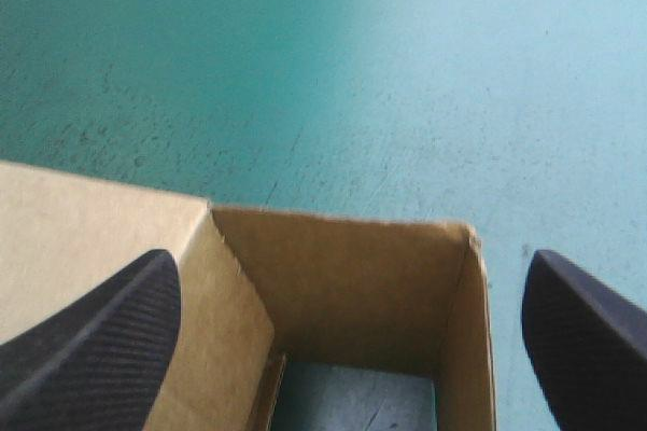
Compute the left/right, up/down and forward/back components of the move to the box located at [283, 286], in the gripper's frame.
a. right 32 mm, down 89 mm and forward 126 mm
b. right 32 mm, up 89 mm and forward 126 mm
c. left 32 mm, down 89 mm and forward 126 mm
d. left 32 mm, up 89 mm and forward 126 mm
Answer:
c.
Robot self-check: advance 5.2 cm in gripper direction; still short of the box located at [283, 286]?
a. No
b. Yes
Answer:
b.
